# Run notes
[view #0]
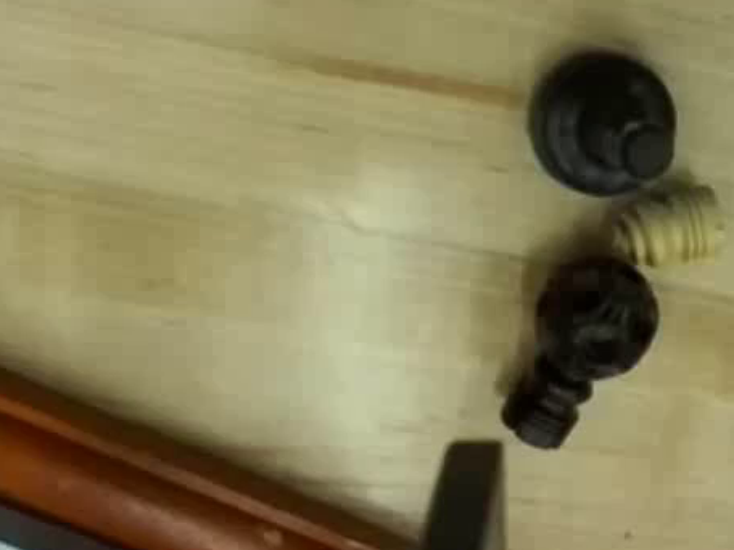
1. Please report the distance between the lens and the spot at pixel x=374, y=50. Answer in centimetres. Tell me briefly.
Looks like 24.5 cm.
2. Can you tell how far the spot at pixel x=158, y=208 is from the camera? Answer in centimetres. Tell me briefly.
Looks like 25.1 cm.
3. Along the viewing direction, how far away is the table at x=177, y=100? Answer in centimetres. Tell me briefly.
Roughly 24.5 cm.
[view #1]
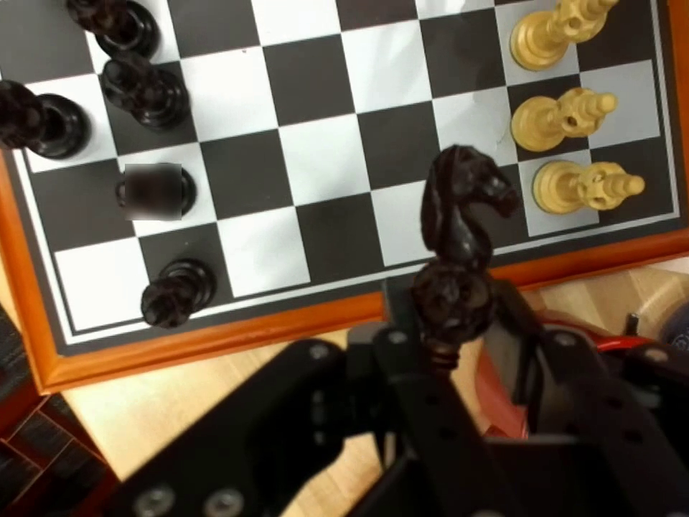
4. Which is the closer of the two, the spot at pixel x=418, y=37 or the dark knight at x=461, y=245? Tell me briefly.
The dark knight at x=461, y=245 is closer to the camera.
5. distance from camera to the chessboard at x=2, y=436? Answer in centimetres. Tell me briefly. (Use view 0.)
24.6 cm.
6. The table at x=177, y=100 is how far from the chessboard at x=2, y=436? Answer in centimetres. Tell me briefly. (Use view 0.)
The distance is about 7.3 cm.
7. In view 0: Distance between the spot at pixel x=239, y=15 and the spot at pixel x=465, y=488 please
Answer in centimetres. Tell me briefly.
Close to 13.2 cm.
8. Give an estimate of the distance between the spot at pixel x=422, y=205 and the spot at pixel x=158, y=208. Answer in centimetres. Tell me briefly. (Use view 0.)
Looks like 5.2 cm.
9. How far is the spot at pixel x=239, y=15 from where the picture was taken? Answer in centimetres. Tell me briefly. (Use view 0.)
Its depth is about 24.1 cm.
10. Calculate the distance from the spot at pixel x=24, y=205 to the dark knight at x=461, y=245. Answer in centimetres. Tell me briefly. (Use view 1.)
roughly 21.5 cm
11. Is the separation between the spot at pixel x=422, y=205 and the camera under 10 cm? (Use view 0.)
No.
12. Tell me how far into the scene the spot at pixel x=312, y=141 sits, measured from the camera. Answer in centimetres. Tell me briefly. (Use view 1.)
26.5 cm or so.
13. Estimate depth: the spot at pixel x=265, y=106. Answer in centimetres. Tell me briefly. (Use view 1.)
The depth is 26.1 cm.
